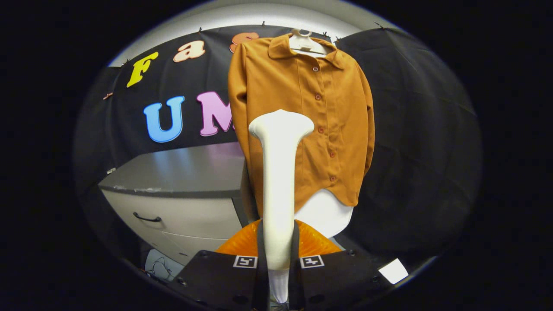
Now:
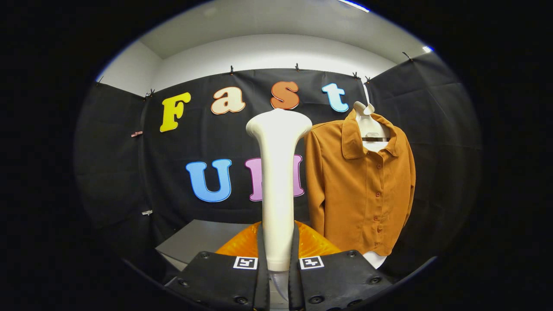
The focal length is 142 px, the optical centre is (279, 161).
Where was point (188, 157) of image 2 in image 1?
[147, 102]
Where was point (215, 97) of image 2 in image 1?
[179, 50]
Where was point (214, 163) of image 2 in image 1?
[168, 102]
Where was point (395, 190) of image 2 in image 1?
[343, 101]
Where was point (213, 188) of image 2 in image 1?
[166, 127]
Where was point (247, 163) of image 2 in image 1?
[199, 97]
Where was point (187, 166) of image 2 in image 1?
[145, 110]
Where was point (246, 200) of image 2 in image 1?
[196, 135]
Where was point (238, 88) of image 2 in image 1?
[202, 41]
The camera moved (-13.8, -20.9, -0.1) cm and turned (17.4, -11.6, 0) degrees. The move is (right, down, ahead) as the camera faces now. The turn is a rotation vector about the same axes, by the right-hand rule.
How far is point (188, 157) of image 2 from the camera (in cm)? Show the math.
In image 1: (147, 102)
Lens distortion: too large to triangulate
Depth by eye ≈ 78.6 cm
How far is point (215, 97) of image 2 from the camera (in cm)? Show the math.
In image 1: (179, 50)
Lens distortion: too large to triangulate
Depth by eye ≈ 82.8 cm
